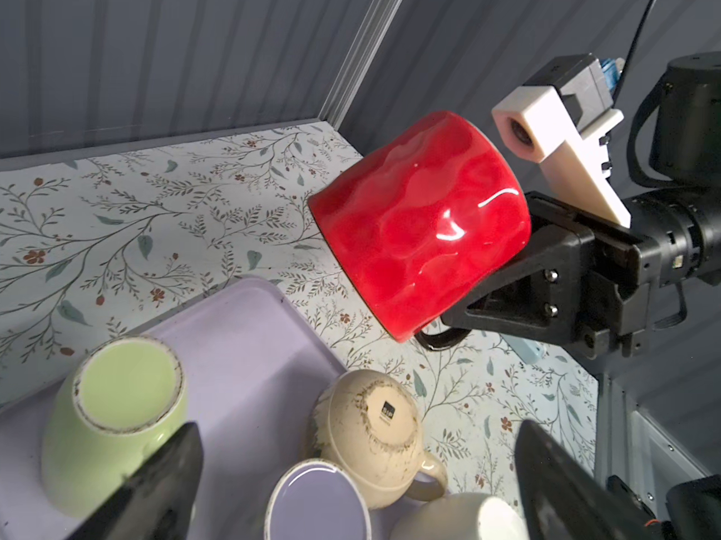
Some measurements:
Reading the photo row by row from the bottom, which of the handle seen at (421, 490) or the red mug would you reach first?
The handle

First claim: the handle is not nearer the camera than the red mug. Second claim: the red mug is not nearer the camera than the handle. Which is mistaken, the second claim or the first claim?
The second claim

If you ran a tape measure from the lens to each object, which of the red mug or the handle would give the smaller reading?
The red mug

Suppose the picture were reflected as in a mirror. Where would the gripper sit relative to the handle, right or left?
Right

